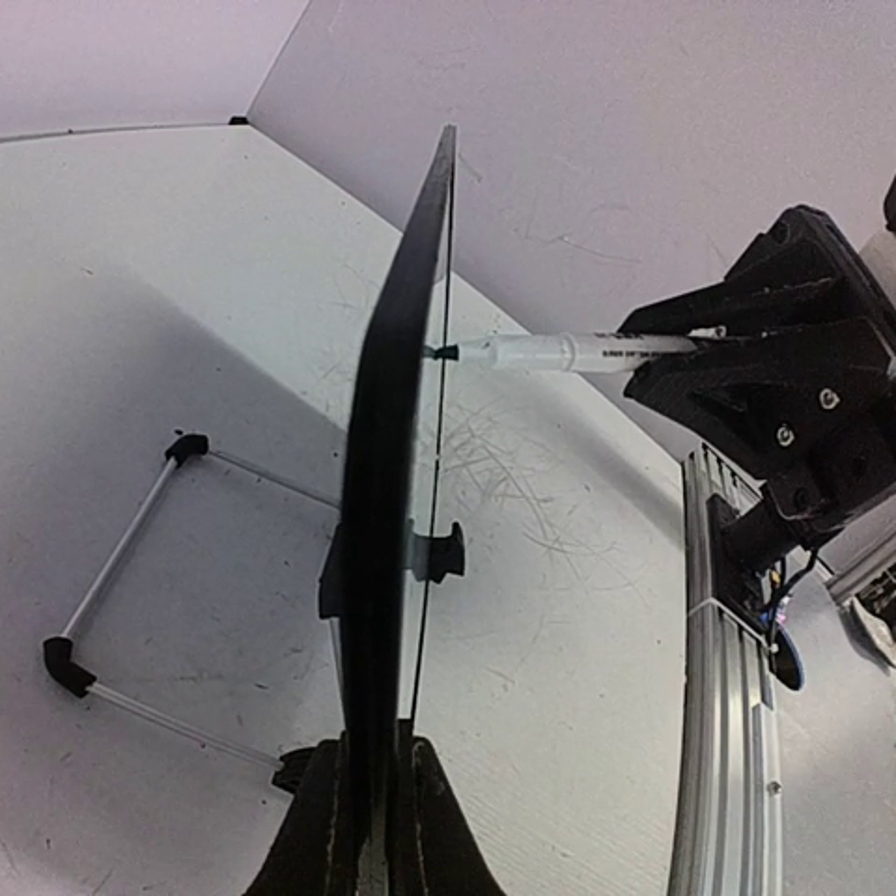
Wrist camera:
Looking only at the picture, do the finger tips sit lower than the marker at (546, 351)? Yes.
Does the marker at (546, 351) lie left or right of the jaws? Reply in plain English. To line up with the marker at (546, 351), the gripper must shift right.
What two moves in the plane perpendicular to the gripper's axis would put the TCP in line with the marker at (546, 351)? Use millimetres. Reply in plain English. The alignment correction needed for the marker at (546, 351) in the end effector's frame is 40 millimetres to the right and 41 millimetres up.
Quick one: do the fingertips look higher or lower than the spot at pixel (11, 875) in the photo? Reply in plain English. In the photo, the fingertips appear higher than the spot at pixel (11, 875).
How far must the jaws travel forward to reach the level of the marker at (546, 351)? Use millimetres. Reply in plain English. The along-axis distance from the fingertips to the marker at (546, 351) works out to 84 millimetres.
